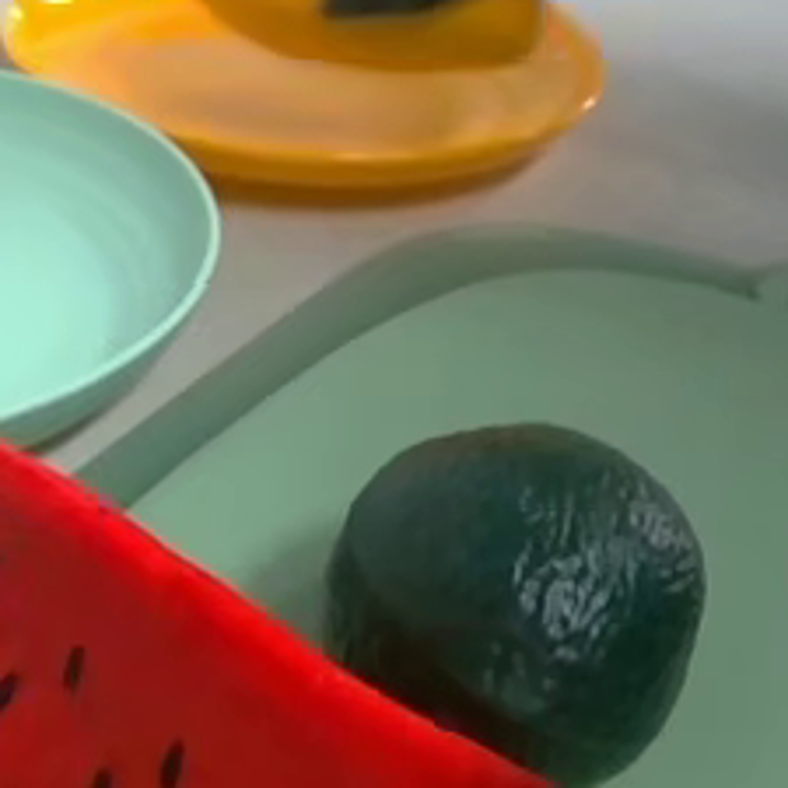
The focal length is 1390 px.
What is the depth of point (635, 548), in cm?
19.8
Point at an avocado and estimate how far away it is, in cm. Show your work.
Position in the image: (516, 583)
Edge pixels: (358, 500), (685, 668)
Size in pixels = √((685 − 358)² + (668 − 500)²) = 368 px
True size ≈ 5.3 cm
Depth = focal length × true size / size in pixels = 1390 × 5.3 / 368 = 20.0 cm
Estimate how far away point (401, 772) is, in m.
0.124
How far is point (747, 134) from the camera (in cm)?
44.2
